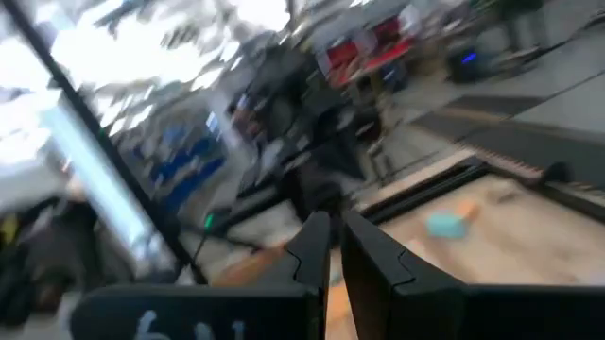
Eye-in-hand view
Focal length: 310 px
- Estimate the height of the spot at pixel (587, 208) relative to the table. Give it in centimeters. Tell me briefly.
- Its height is 0.0 cm.
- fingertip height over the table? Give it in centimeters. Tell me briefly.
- The tips are 33.2 cm up.
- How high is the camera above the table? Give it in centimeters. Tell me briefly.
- It's 38.5 cm up.
